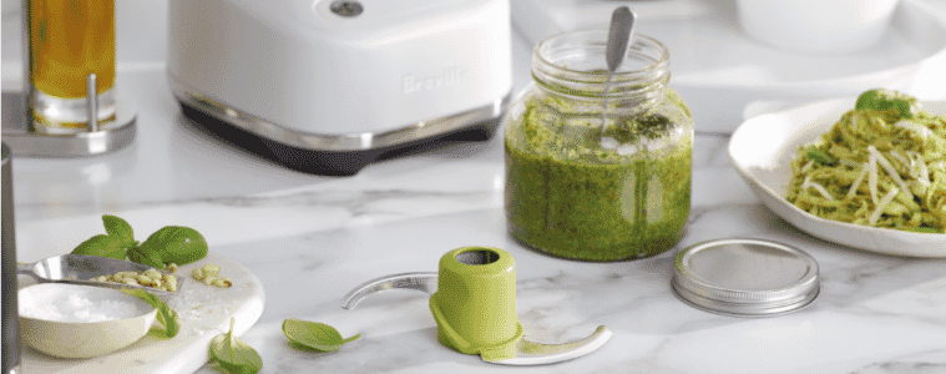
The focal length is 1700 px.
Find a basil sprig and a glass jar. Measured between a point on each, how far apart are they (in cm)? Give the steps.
Basil sprig: at (150, 248), depth ~ 104.7 cm
Glass jar: at (597, 160), depth ~ 106.0 cm
Difference in the image plane ~ 28.1 cm
Depth difference = 106.0 - 104.7 = 1.3 cm
Straight-line distance = sqrt(difference in the image plane**2 + depth difference**2) = sqrt(28.1**2 + 1.3**2) = 28.1 cm
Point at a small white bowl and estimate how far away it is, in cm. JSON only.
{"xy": [81, 330], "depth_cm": 93.0}
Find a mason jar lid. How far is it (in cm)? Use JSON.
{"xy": [745, 277], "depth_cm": 105.2}
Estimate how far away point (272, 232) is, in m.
1.141
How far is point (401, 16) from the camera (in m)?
1.199
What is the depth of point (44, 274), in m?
0.999
